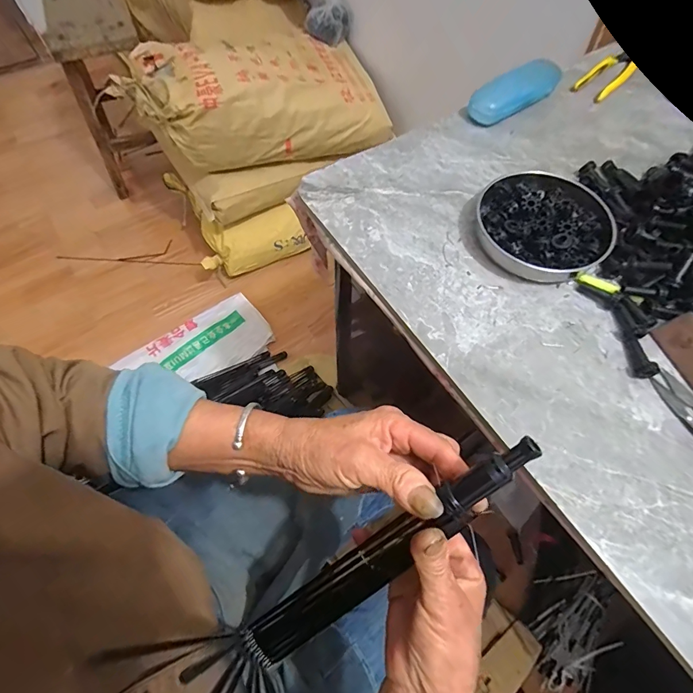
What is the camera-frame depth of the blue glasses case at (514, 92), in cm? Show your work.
Opposite edges: (467, 115), (559, 68)
Actual size across the view ≈ 14.0 cm
Apparent size = √((559 - 467)² + (115 - 68)²) = 103 px
Focal length ≈ 400 px
Distance = focal length × actual size / apparent size = 400 × 14.0 / 103 = 54.4 cm
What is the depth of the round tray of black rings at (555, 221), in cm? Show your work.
Opposite edges: (475, 229), (617, 229)
Actual size across the view ≈ 15.5 cm
Apparent size = 617 - 475 = 142 px
Distance = focal length × actual size / apparent size = 400 × 15.5 / 142 = 43.7 cm
